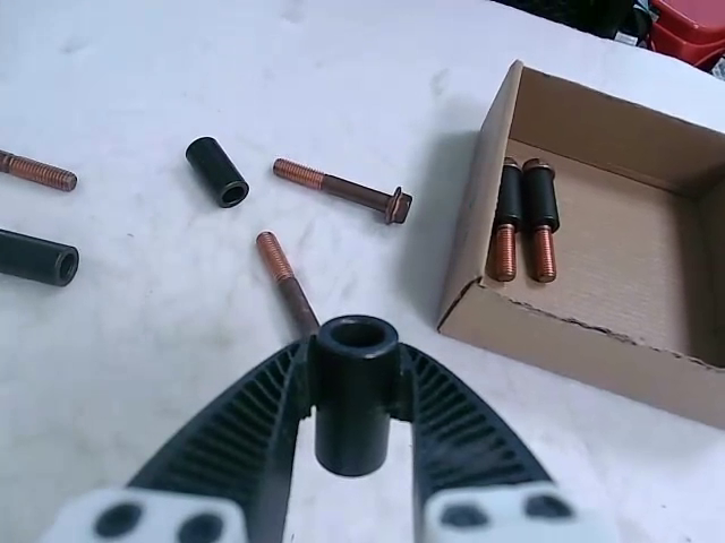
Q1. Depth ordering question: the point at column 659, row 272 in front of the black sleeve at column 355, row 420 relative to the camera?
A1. no

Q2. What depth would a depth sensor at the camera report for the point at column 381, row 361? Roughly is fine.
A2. 5 inches

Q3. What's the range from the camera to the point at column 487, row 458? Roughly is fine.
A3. 3 inches

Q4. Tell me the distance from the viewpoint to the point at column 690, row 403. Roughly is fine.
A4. 9 inches

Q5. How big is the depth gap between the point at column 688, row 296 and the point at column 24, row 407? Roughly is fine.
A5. 4 inches

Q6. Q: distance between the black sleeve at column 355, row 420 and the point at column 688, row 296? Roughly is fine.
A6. 9 inches

